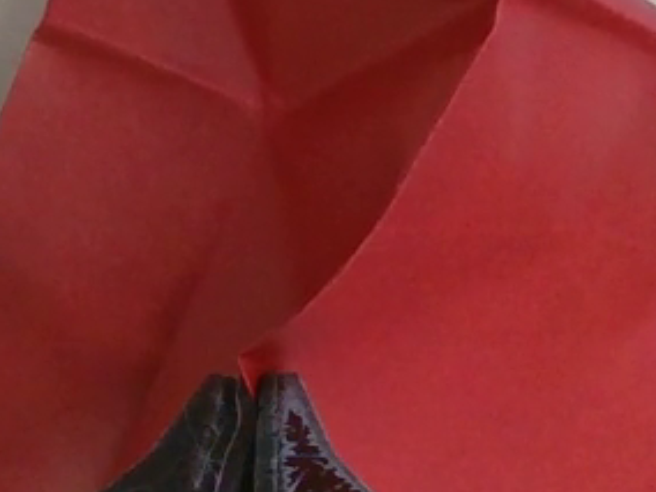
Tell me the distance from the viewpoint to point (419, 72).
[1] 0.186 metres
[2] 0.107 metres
[1] 0.186 metres
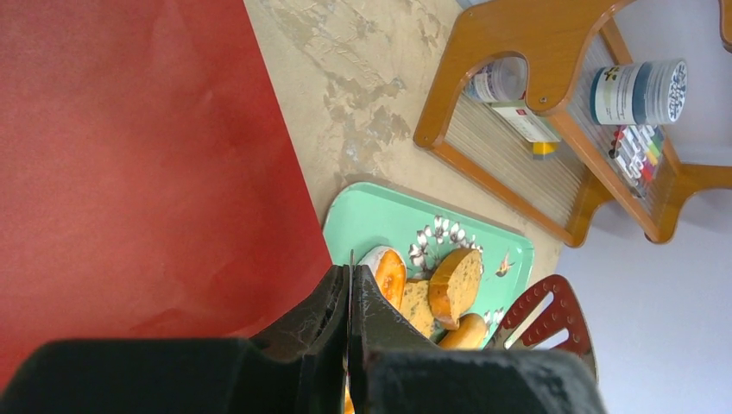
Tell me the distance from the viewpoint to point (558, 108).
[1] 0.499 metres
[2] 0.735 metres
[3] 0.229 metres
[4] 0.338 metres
[4] 0.338 metres
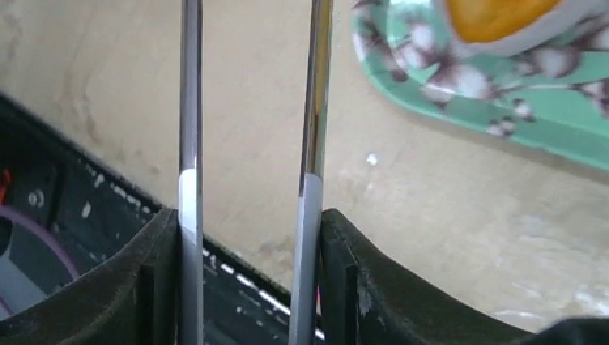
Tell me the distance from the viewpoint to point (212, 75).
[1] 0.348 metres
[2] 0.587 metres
[1] 0.348 metres
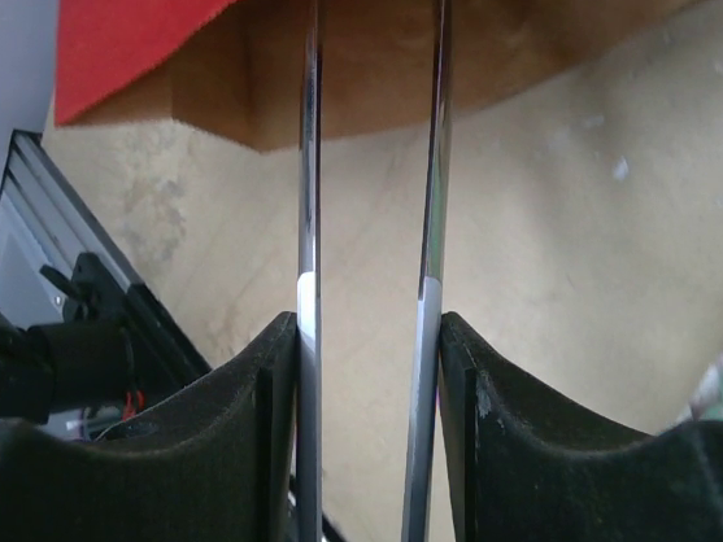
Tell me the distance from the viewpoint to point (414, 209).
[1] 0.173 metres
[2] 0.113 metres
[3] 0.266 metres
[3] 0.266 metres
